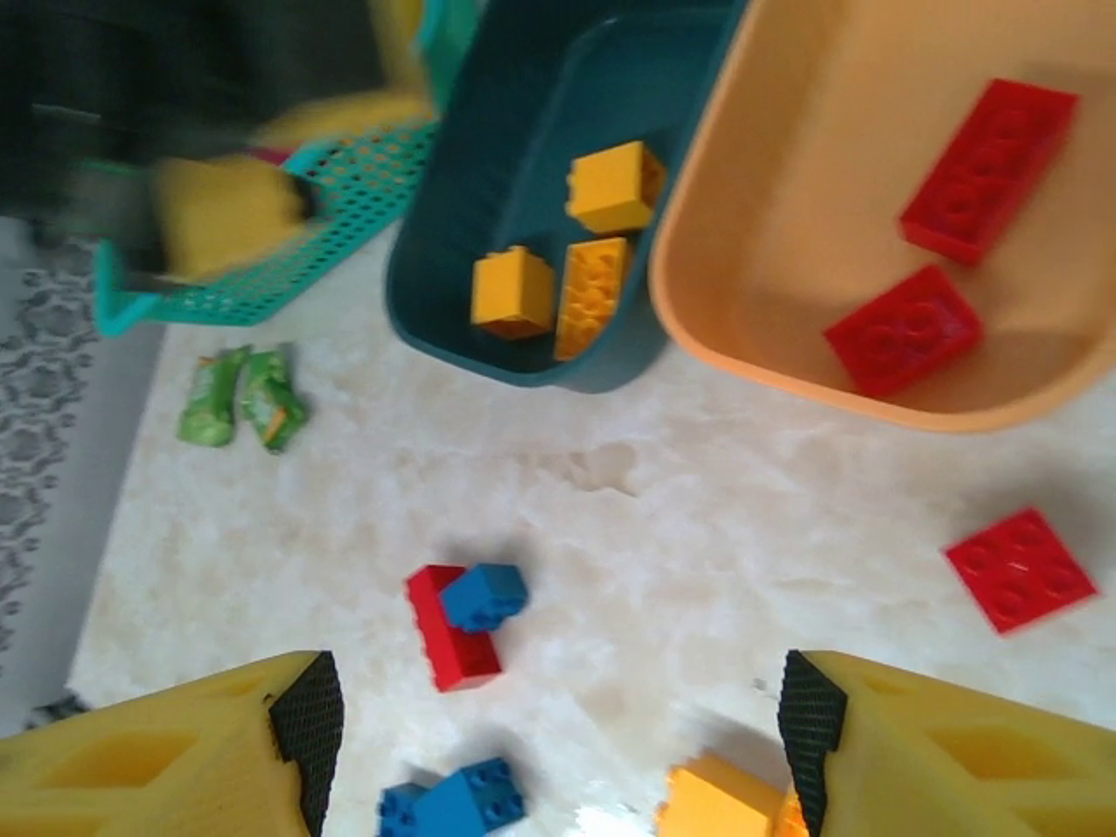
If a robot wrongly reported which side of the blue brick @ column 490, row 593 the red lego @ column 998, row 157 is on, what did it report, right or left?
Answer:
Left
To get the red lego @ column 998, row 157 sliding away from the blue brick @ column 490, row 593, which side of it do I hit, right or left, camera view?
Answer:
Left
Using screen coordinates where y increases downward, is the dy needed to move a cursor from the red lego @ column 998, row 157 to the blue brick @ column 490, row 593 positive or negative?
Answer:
Positive
